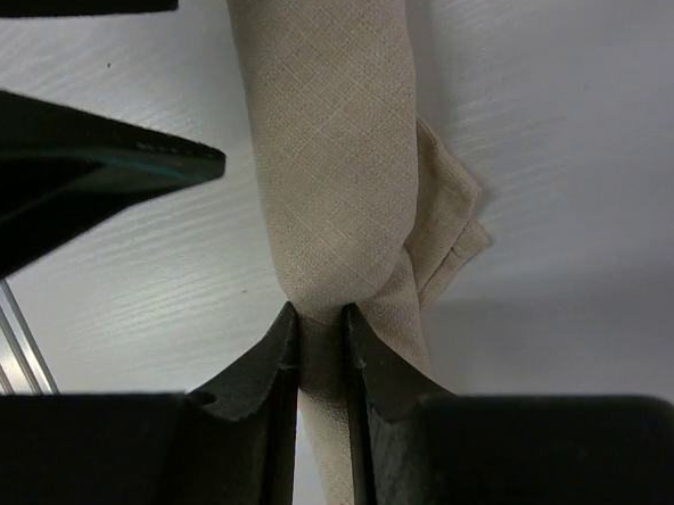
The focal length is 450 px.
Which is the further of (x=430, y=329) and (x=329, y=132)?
(x=430, y=329)

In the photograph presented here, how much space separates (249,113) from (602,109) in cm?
9.7

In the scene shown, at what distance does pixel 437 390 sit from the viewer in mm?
79

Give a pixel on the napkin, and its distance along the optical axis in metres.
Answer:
(330, 122), 0.114 metres

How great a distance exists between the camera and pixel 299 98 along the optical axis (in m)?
0.114

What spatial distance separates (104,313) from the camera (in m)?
0.225

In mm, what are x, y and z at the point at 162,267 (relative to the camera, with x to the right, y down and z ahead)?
(-80, 7, 201)

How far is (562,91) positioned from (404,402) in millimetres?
101

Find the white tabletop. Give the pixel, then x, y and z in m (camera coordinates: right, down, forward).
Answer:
(581, 110), at (0.068, -0.040, 0.124)

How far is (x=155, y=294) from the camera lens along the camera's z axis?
208 mm

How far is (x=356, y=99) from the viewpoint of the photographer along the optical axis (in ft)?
0.369

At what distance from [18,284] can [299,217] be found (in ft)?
0.697

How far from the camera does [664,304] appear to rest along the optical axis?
0.431 ft

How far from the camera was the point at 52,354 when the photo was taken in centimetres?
25.3

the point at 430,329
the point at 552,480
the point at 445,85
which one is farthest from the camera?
the point at 430,329

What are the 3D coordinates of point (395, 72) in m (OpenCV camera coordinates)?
(0.015, -0.046, 0.113)

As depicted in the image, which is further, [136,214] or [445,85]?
[136,214]

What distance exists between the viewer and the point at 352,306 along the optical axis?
136mm

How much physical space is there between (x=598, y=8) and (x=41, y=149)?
136mm
